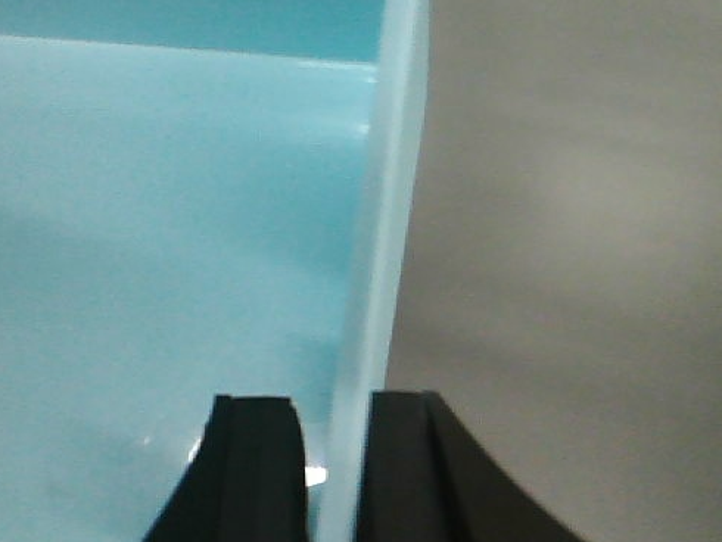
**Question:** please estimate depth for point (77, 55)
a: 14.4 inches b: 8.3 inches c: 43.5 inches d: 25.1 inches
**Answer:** b

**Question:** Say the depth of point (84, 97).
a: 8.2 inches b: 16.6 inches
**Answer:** a

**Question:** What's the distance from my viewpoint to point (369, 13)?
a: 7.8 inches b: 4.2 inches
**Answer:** a

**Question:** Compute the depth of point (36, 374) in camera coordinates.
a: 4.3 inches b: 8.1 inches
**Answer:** b

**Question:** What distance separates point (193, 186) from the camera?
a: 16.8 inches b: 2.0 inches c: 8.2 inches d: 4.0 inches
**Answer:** c

